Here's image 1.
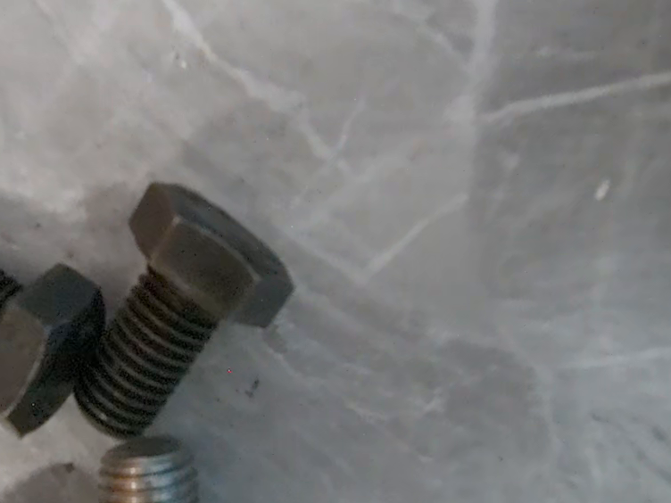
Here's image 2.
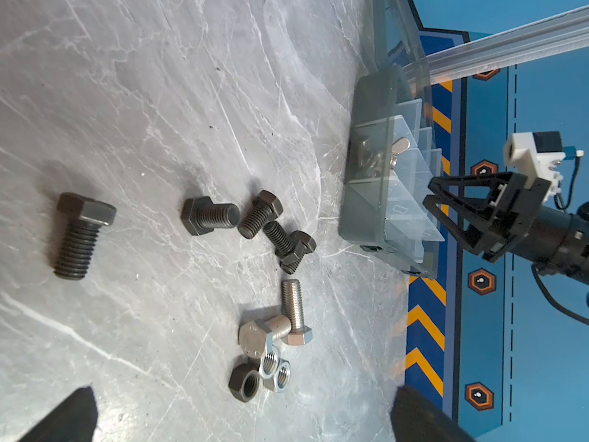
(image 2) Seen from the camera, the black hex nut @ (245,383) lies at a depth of 22.1 centimeters.
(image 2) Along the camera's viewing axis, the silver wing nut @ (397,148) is 37.5 centimeters out.
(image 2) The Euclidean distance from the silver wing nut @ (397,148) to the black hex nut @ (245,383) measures 28.4 centimeters.
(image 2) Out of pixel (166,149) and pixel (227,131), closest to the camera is pixel (166,149).
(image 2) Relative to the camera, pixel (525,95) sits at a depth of 65.6 centimeters.
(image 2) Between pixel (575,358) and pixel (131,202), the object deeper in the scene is pixel (575,358).
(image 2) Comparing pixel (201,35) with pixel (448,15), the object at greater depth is pixel (448,15).
